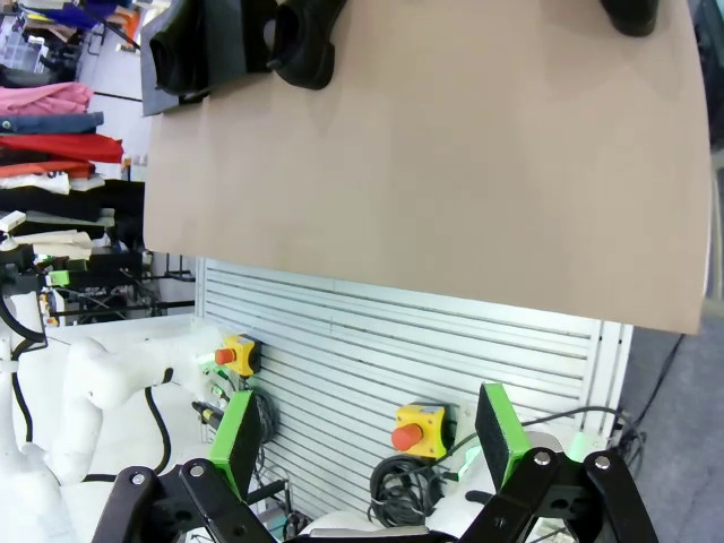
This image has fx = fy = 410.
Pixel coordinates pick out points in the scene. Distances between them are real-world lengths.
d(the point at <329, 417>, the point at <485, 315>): 40.9 cm
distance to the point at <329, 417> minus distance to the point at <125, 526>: 75.2 cm
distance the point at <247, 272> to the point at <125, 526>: 92.1 cm
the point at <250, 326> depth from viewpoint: 96.5 cm
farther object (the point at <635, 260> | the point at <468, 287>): The point at <468, 287>
